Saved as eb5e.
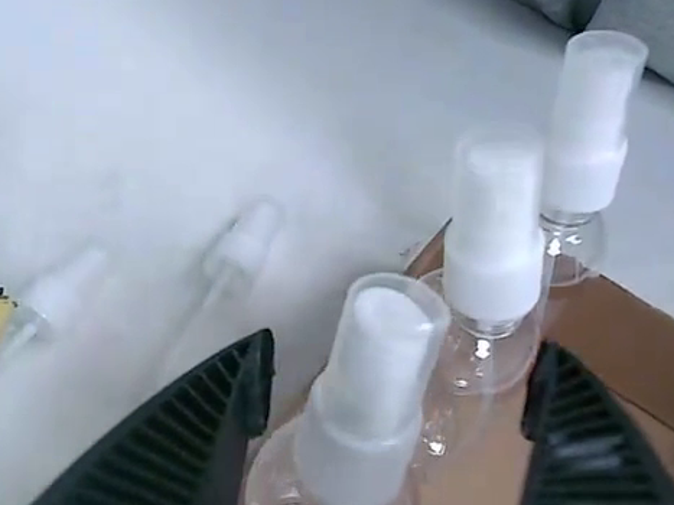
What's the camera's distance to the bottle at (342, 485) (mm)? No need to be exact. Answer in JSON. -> {"value_mm": 132}
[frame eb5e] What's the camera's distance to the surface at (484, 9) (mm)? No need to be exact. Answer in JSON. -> {"value_mm": 402}
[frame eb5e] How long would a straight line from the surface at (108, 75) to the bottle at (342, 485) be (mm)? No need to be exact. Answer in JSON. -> {"value_mm": 282}
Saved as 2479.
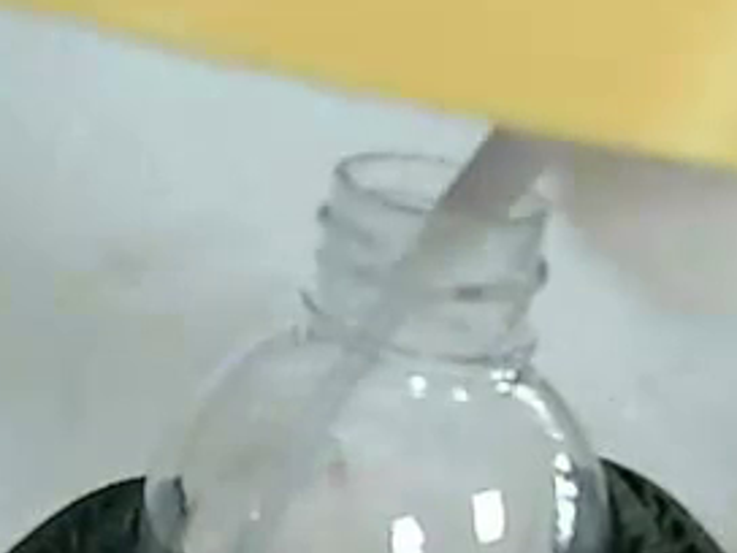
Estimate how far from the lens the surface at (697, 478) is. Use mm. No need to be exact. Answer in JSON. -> {"value_mm": 306}
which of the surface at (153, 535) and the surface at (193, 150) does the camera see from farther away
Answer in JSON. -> {"value": "surface at (193, 150)"}
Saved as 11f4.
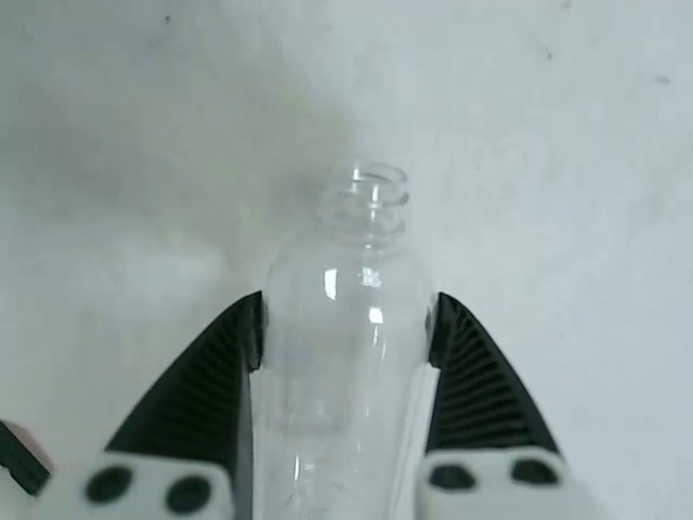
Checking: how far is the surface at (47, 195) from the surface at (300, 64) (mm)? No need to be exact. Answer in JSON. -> {"value_mm": 81}
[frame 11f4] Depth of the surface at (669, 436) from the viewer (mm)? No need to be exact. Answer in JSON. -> {"value_mm": 164}
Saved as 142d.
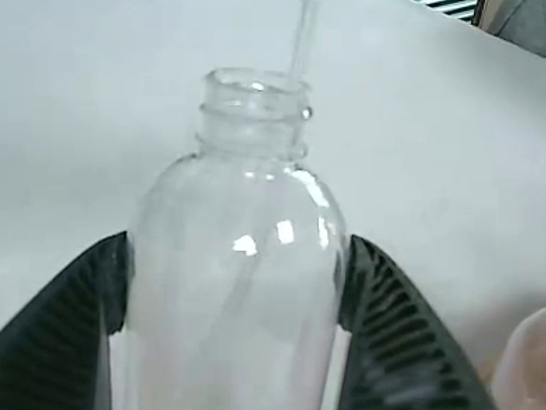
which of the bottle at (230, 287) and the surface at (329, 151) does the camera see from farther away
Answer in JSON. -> {"value": "surface at (329, 151)"}
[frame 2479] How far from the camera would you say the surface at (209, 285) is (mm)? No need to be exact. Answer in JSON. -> {"value_mm": 326}
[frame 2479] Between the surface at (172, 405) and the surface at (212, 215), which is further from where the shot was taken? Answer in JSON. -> {"value": "surface at (212, 215)"}
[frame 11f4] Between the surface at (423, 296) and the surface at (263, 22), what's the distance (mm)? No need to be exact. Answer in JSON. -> {"value_mm": 84}
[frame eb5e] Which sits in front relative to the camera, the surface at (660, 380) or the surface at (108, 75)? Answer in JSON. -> {"value": "surface at (660, 380)"}
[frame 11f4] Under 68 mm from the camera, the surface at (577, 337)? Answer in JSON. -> {"value": false}
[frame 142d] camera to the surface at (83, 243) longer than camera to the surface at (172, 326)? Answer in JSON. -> {"value": true}
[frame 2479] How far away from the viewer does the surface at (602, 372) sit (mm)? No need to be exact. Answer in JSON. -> {"value_mm": 331}
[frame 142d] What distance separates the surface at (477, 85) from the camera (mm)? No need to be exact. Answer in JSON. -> {"value_mm": 447}
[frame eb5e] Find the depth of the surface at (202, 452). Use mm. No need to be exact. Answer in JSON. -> {"value_mm": 98}
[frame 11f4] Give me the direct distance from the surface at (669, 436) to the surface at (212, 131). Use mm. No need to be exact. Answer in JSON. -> {"value_mm": 174}
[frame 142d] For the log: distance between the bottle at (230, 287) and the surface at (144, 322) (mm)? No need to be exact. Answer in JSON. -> {"value_mm": 20}
